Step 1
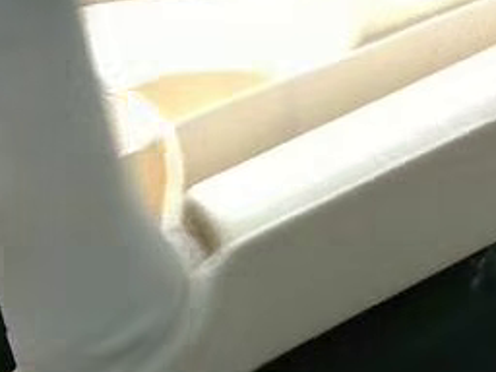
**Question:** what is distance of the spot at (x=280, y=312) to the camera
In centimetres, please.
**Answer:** 17 centimeters.

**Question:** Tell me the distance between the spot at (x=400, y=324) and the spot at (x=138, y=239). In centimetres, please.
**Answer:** 8 centimeters.

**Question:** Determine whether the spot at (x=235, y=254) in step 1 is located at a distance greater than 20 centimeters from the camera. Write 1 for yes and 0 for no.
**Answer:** 0

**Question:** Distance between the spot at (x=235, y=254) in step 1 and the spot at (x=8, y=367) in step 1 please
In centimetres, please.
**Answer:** 6 centimeters.

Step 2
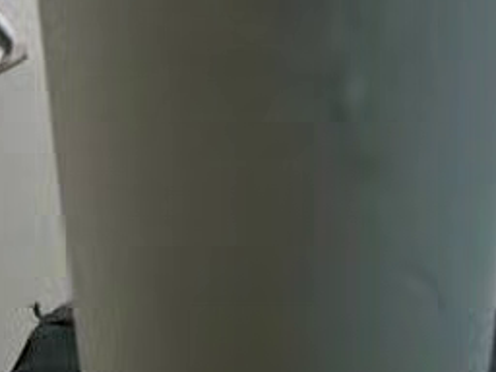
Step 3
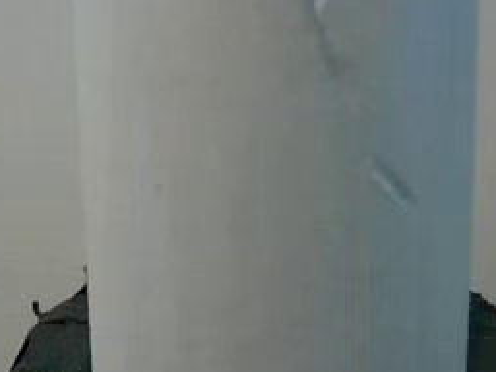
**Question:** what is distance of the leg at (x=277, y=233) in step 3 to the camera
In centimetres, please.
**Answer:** 6 centimeters.

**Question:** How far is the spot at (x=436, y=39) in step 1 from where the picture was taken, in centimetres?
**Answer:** 22 centimeters.

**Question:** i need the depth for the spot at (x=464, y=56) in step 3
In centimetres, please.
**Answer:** 6 centimeters.

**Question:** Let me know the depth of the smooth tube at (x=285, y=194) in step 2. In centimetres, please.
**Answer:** 5 centimeters.

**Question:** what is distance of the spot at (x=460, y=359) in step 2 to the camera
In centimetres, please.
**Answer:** 6 centimeters.

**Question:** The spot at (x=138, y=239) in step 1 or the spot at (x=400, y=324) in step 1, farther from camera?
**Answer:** The spot at (x=400, y=324) in step 1.

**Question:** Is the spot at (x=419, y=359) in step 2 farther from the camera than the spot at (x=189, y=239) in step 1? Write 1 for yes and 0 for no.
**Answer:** 0

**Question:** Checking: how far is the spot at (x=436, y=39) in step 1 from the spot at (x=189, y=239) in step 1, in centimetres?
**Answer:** 10 centimeters.

